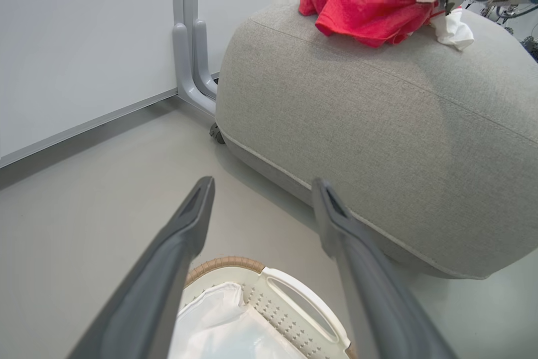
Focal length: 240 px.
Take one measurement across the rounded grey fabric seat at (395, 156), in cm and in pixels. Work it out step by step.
Actual span ≈ 34.3 cm
Opposite edges: (393, 258), (398, 44)
Apparent span = √((398 - 393)² + (258 - 44)²) = 214 px
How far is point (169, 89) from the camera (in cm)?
64.9
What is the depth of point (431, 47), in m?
0.328
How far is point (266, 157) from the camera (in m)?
0.462
